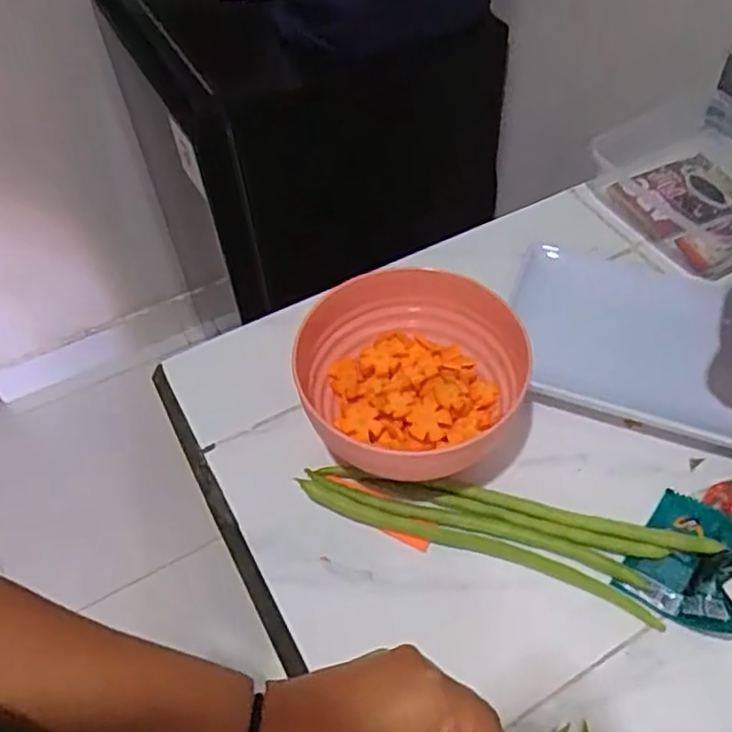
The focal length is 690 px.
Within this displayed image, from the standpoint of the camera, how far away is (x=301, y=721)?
0.997 feet

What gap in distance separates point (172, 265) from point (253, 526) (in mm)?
1155

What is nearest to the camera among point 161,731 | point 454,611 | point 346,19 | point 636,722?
point 161,731

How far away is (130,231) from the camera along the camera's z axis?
142.5 centimetres

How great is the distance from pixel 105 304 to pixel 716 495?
1.384 m

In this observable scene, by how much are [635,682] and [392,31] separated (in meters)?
0.816

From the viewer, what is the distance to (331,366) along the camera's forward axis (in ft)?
1.557

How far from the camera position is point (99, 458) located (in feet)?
5.372

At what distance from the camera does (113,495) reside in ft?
5.501

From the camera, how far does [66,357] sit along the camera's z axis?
151.8 centimetres

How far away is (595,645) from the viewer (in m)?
0.388

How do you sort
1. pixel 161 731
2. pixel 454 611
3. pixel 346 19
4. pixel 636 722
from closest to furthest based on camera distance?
pixel 161 731, pixel 636 722, pixel 454 611, pixel 346 19

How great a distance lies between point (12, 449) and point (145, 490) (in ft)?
0.993

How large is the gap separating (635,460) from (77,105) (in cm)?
107.5

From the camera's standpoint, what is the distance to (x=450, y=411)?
441 millimetres

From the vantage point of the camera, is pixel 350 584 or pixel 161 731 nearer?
pixel 161 731

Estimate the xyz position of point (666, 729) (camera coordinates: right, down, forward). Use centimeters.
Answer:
(16.2, 19.6, 35.8)

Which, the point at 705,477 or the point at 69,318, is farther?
the point at 69,318

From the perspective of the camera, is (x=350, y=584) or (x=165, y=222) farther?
(x=165, y=222)

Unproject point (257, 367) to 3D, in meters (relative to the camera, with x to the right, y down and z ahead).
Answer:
(-0.079, 0.002, 0.515)

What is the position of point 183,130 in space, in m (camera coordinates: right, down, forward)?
(-0.212, -0.275, 0.821)

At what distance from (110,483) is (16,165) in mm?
750

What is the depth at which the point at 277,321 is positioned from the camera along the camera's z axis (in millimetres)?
546
